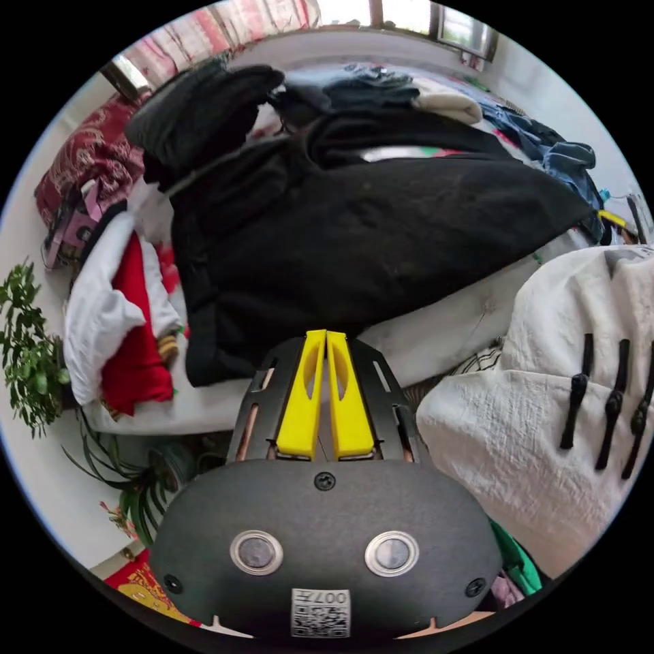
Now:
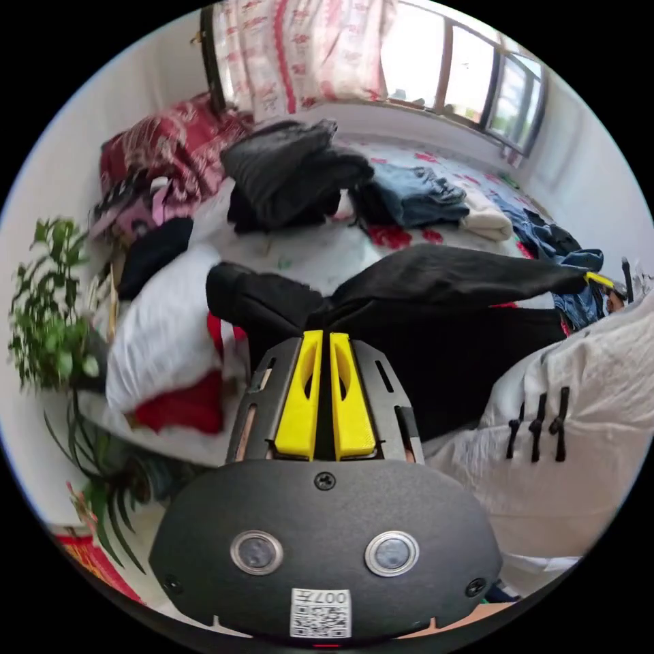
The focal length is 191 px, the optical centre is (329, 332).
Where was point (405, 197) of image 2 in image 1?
[327, 86]
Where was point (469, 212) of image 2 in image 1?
[420, 93]
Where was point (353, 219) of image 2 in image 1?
[279, 127]
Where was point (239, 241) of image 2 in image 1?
[165, 196]
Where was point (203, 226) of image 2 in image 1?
[136, 201]
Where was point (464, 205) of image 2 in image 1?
[412, 86]
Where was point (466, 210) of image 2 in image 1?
[415, 90]
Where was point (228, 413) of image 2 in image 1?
[173, 370]
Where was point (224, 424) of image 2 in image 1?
[172, 383]
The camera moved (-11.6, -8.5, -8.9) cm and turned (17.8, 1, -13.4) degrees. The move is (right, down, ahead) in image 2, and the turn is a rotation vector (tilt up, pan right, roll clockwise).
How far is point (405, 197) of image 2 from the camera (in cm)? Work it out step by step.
Same point in image 1: (327, 86)
Lens distortion: too large to triangulate
Depth ≈ 48.3 cm
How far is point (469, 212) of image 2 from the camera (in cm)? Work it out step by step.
Same point in image 1: (420, 93)
Lens distortion: too large to triangulate
Depth ≈ 55.2 cm
